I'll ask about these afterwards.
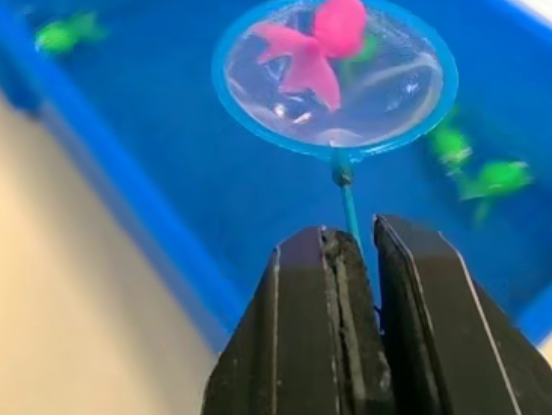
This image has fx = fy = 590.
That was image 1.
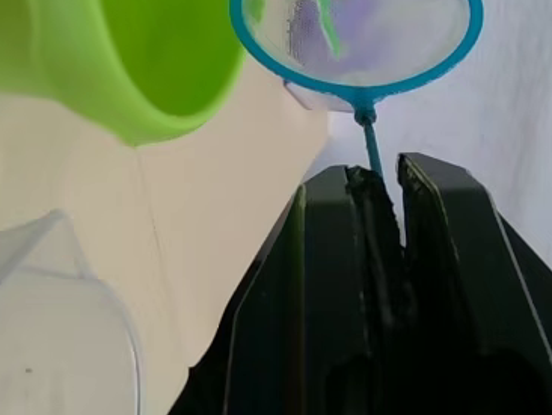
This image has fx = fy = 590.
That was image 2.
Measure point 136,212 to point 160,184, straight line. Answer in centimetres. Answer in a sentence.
The estimated distance from point 160,184 to point 136,212 is 3.1 centimeters.
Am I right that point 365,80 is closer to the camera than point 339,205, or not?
nope
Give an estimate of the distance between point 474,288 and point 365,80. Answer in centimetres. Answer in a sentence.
Measured point to point, point 474,288 and point 365,80 are 10.9 centimeters apart.
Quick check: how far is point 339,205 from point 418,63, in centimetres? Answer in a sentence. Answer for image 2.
The segment joining point 339,205 and point 418,63 has a length of 10.2 centimeters.
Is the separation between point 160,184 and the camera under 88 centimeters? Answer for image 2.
yep
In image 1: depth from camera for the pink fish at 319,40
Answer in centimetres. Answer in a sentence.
The estimated depth of the pink fish at 319,40 from the camera is 19.0 centimeters.
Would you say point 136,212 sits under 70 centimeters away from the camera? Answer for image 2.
yep
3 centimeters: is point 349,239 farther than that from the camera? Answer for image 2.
yep
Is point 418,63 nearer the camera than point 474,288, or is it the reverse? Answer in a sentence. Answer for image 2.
The nearer to the camera, of point 418,63 and point 474,288, is point 474,288.
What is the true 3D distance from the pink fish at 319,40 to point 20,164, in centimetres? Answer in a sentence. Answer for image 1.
distance from the pink fish at 319,40 to point 20,164 is roughly 17.3 centimeters
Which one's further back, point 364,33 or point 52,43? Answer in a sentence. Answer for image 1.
Seen from the camera, of point 364,33 and point 52,43 the further one is point 52,43.
